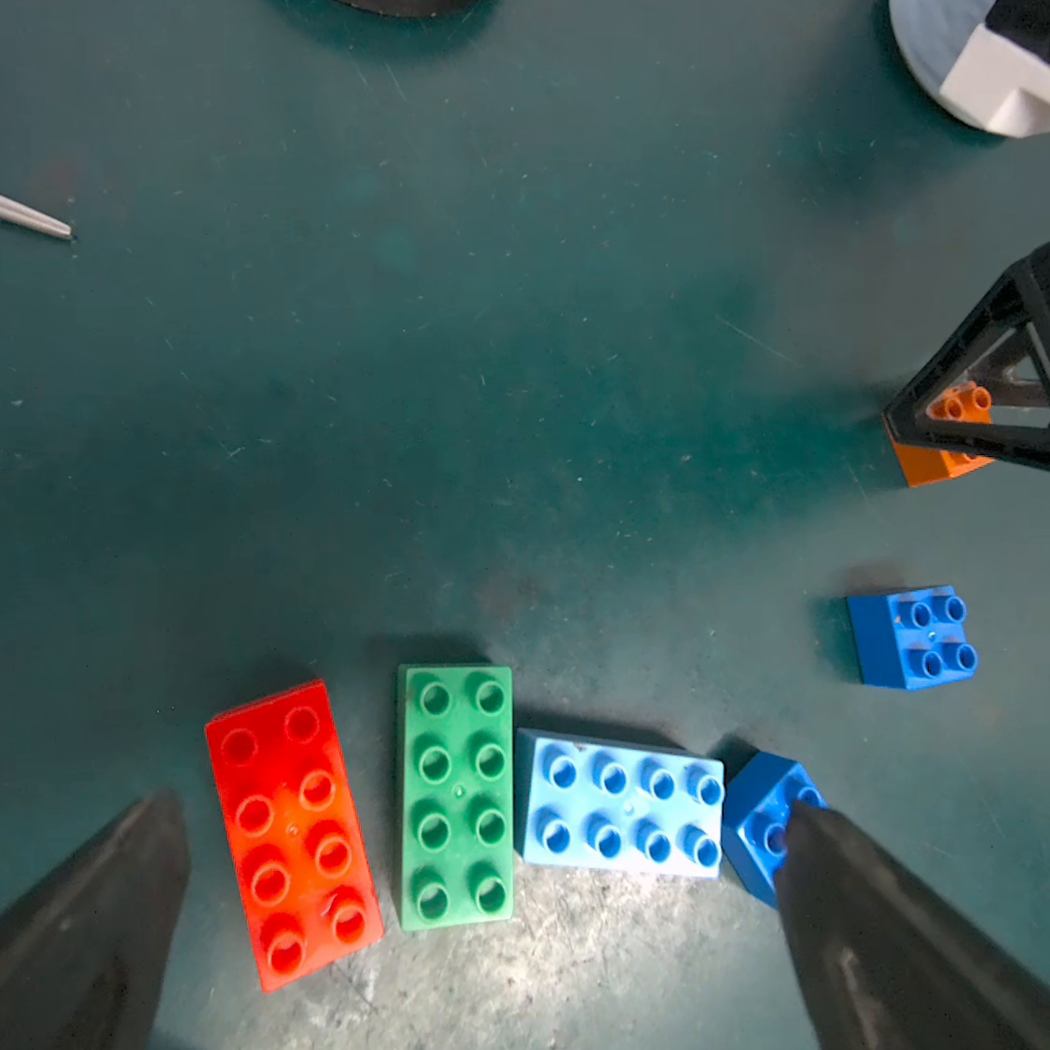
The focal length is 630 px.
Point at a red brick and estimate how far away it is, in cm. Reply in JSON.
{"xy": [291, 835], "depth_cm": 16.2}
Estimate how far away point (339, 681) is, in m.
0.190
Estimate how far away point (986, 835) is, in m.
0.235
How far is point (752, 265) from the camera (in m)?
0.258
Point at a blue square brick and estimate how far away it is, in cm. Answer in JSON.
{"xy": [757, 804], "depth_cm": 19.7}
